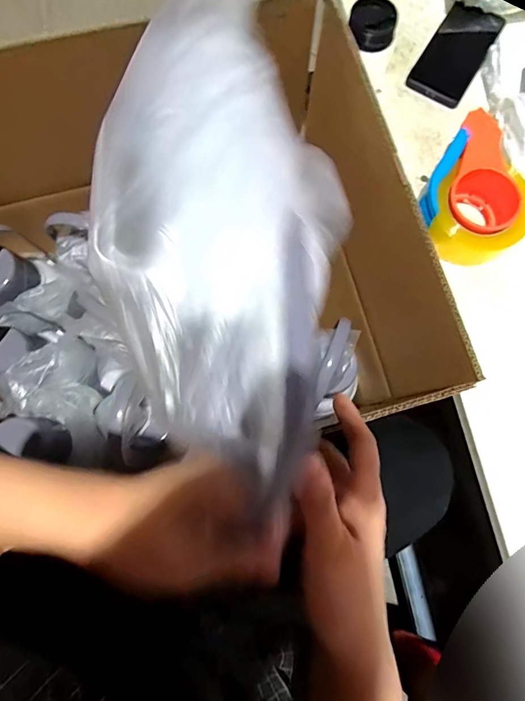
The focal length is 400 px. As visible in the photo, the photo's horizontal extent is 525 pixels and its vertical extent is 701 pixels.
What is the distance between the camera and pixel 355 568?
0.236 metres

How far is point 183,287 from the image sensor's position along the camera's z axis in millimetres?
268

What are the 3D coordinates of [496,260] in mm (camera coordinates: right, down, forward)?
(306, -118, 514)

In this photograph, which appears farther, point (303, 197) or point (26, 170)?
point (26, 170)

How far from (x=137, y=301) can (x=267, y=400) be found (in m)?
0.110

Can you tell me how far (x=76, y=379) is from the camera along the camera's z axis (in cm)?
72.9

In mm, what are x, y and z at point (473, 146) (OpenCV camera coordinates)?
(240, -232, 448)

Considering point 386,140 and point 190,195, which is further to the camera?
point 386,140

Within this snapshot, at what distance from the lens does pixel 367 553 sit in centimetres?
24.3

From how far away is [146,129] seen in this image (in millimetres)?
312

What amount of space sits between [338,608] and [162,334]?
0.640 ft

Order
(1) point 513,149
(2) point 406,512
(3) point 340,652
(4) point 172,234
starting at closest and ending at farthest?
(3) point 340,652 < (4) point 172,234 < (2) point 406,512 < (1) point 513,149

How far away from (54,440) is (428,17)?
2.800 feet

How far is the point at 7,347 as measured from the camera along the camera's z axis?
0.672 metres

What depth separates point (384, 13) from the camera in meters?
0.542

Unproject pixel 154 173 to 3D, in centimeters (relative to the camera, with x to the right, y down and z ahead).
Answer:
(-8.1, -13.3, 30.1)

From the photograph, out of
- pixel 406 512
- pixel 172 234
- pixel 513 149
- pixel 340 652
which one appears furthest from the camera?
pixel 513 149

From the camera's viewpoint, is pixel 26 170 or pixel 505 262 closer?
pixel 505 262

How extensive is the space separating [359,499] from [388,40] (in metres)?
0.635

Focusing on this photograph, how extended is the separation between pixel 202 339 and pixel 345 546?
0.500 ft

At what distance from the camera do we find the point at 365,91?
1.483 feet

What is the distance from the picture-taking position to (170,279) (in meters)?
0.271

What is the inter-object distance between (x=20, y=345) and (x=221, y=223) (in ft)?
1.834
